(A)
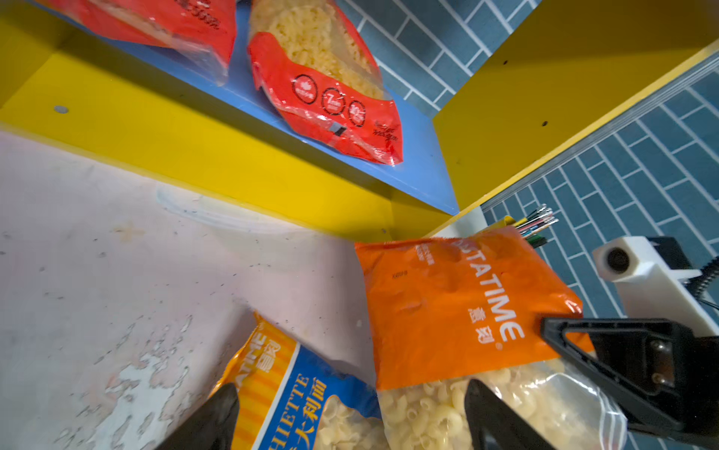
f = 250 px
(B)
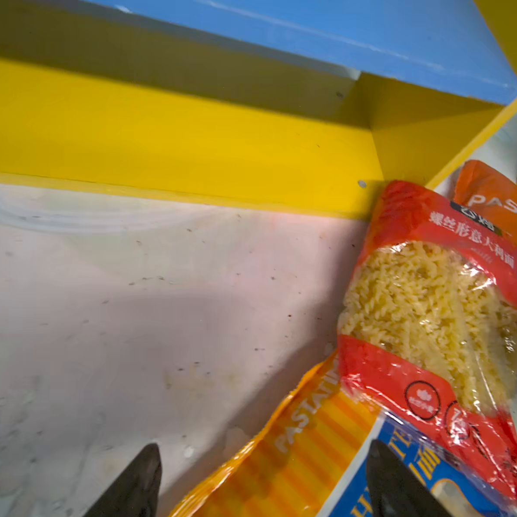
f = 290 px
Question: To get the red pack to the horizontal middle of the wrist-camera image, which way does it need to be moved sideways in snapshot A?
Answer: right

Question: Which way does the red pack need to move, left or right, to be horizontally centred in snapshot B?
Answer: left

